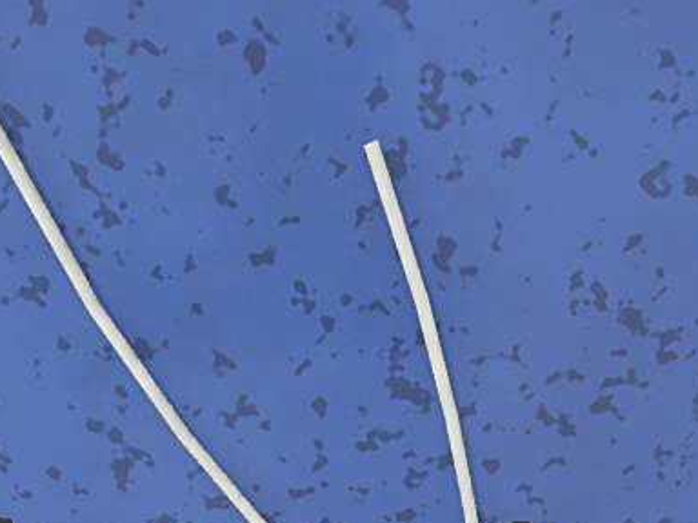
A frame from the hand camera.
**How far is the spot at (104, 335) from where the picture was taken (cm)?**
Estimated at 17.3 cm.

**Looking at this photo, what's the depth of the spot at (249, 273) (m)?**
The spot at (249, 273) sits about 0.170 m away.

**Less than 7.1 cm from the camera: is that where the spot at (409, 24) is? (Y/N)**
N

